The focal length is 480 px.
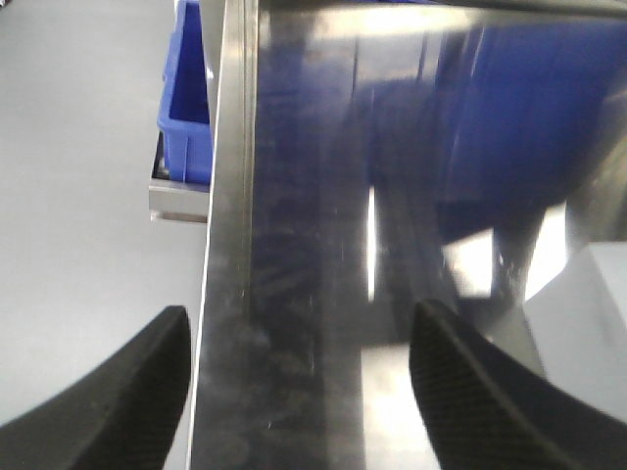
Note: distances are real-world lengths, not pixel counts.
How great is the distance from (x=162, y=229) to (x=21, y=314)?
367 millimetres

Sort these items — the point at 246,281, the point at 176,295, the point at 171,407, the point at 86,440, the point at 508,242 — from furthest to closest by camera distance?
the point at 176,295
the point at 508,242
the point at 246,281
the point at 171,407
the point at 86,440

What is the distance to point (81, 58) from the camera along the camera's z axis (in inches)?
65.58

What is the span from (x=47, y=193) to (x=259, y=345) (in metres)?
1.253

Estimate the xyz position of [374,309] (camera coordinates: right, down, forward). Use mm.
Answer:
(48, 64, 320)

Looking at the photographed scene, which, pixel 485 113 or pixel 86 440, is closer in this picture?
pixel 86 440

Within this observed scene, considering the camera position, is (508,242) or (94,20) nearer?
(508,242)

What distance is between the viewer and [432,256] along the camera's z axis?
35.1 cm

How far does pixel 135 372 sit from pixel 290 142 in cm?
32.9

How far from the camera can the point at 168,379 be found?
3.99 inches

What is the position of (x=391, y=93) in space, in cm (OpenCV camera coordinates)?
(8.3, -11.2, 45.2)

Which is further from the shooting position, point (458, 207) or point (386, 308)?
point (458, 207)

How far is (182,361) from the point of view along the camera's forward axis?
0.113m

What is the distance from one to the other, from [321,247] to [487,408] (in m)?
0.267

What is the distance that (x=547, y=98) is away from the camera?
1.549 feet

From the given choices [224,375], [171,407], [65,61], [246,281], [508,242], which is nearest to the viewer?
[171,407]

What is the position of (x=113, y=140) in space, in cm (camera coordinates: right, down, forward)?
(-57.4, -22.2, 147.8)

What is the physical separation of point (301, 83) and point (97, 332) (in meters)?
0.888

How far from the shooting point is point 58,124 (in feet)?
4.884

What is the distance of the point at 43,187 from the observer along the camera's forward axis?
135.2 centimetres

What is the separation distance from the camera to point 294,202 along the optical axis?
36.6 centimetres

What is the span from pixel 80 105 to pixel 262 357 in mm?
1489

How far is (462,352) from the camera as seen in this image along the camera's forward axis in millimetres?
90
